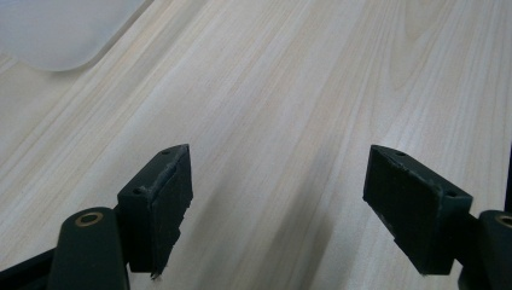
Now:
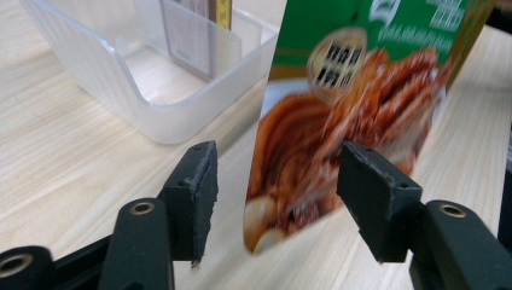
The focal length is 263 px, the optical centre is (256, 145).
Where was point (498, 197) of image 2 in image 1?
out of view
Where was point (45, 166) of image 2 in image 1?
out of view
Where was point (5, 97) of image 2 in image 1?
out of view
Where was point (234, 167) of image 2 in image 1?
[168, 87]
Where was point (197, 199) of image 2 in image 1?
on the gripper
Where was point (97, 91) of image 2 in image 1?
out of view
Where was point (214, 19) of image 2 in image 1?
out of view
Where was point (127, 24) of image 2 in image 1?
out of view
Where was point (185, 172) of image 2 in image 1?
on the gripper
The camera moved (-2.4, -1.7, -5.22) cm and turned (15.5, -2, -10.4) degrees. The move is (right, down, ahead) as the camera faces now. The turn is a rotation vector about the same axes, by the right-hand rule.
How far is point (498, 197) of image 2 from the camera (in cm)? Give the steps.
In image 1: out of view, so can't triangulate
Estimated depth ≈ 21.4 cm
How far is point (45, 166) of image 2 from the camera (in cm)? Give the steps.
In image 1: out of view, so can't triangulate
Estimated depth ≈ 18.4 cm
